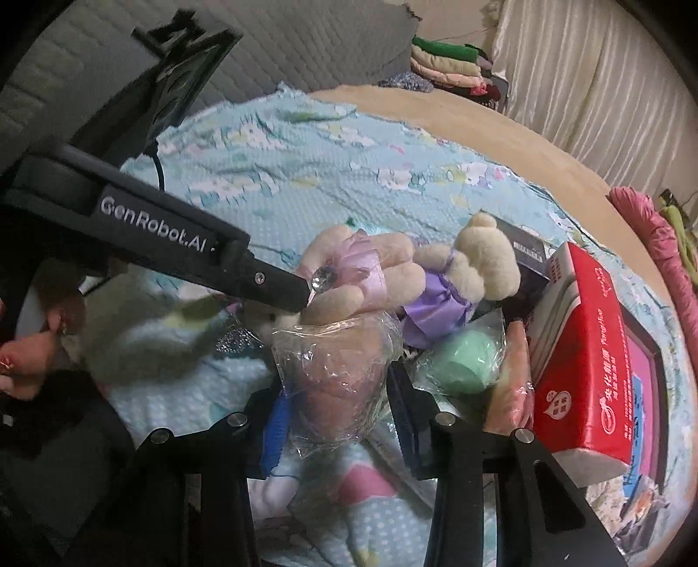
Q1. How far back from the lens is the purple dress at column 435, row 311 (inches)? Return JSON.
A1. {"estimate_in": 6.2}

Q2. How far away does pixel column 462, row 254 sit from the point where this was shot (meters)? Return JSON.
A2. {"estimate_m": 0.162}

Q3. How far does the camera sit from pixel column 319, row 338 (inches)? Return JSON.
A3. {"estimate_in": 4.4}

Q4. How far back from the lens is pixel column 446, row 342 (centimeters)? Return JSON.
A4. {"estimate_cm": 15.8}

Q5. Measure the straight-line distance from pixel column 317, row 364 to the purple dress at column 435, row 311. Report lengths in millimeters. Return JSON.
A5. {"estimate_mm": 87}

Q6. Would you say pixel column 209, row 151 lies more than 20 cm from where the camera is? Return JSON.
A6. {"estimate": true}

